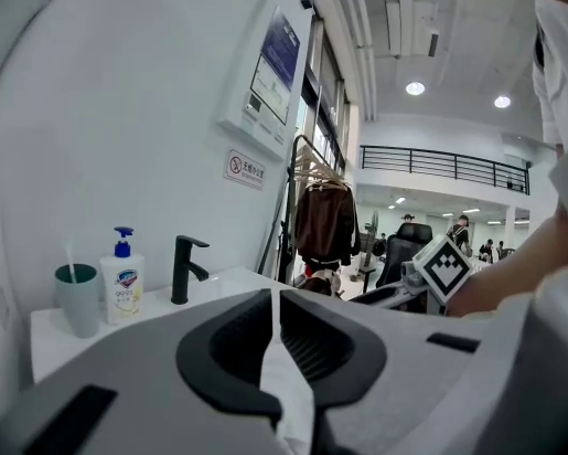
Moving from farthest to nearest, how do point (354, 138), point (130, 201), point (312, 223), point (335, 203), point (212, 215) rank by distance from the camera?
point (354, 138) → point (312, 223) → point (335, 203) → point (212, 215) → point (130, 201)

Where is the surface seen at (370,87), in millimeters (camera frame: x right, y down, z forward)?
(2354, -3600, 3245)

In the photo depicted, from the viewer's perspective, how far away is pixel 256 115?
0.560 metres

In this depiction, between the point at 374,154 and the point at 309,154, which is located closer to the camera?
the point at 309,154

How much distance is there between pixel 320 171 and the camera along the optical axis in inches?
44.58

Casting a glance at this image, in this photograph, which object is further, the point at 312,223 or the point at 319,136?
the point at 319,136

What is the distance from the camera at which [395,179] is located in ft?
14.217

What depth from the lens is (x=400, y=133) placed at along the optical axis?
407.9cm

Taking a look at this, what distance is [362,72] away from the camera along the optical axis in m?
2.734

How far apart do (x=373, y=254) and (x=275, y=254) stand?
3.497m

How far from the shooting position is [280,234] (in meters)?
0.901

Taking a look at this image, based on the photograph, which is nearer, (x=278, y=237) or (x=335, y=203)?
(x=278, y=237)

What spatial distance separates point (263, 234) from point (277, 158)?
0.399 m

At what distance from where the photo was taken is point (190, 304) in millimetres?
392

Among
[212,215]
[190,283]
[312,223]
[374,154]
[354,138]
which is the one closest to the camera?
[190,283]

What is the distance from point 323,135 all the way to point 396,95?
3.766m

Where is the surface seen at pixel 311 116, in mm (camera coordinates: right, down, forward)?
(351, -1329, 1736)

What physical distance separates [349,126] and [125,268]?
5107 mm

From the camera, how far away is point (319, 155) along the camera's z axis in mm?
1163

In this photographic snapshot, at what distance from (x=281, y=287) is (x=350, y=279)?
2.791 metres

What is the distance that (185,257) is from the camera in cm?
37.1

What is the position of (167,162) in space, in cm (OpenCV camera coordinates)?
(-31.2, -16.8, 36.2)

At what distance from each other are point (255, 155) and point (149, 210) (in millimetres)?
484
